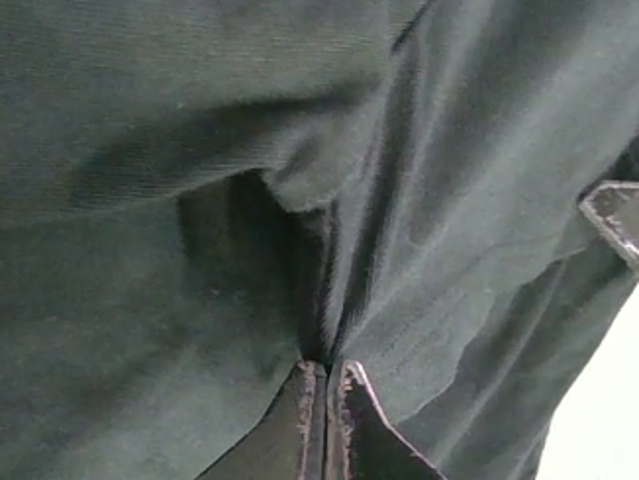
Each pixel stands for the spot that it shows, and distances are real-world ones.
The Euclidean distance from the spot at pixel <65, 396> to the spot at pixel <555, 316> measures 20.6 cm.
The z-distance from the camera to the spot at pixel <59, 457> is 13.4 cm.
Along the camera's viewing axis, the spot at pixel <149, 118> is 12.2 cm out.
